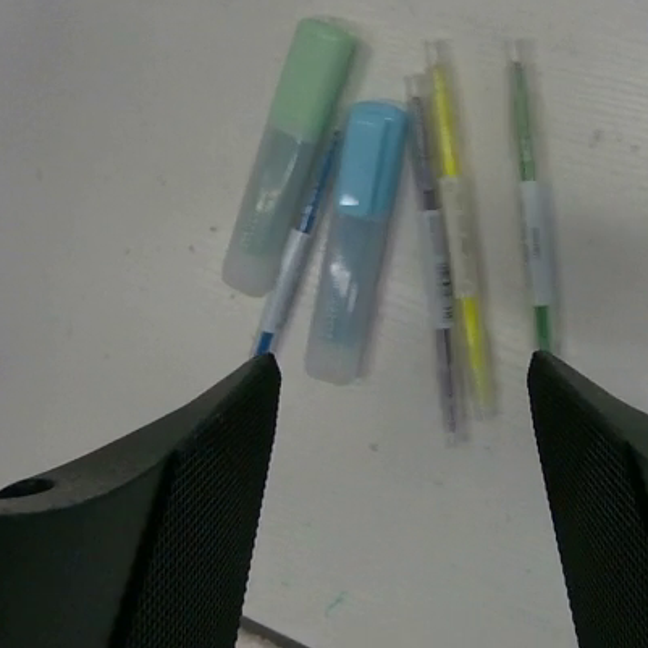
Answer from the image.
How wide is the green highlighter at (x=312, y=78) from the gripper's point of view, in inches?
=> around 1.0 in
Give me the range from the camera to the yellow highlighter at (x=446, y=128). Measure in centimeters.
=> around 25.1 cm
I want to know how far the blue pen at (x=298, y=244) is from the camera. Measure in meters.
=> around 0.276 m
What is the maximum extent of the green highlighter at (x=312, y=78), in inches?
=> around 4.7 in
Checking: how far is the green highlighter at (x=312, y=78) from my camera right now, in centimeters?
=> around 25.3 cm
